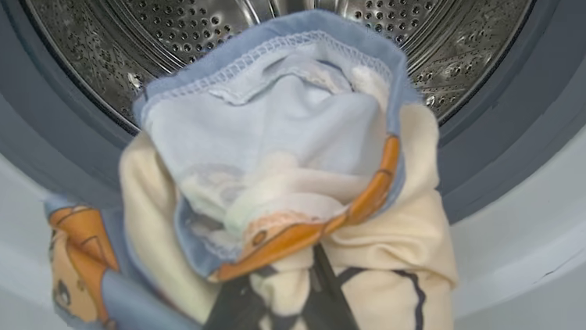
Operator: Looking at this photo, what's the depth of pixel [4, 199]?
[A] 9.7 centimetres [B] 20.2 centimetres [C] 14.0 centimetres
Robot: B
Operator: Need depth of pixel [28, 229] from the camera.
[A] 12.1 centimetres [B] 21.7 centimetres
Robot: B
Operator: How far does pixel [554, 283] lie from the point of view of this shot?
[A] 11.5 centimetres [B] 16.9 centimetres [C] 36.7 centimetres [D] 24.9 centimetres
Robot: D
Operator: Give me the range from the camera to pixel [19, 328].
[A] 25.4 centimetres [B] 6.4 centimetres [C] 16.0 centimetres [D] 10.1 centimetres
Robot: A
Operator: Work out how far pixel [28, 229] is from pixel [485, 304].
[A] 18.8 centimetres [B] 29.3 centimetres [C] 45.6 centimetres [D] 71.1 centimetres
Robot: B
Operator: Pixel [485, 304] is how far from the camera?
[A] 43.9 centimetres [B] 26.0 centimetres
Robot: B
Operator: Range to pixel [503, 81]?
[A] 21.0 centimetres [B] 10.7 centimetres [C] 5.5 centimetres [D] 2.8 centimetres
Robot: A
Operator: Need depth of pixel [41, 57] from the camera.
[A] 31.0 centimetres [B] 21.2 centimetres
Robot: B
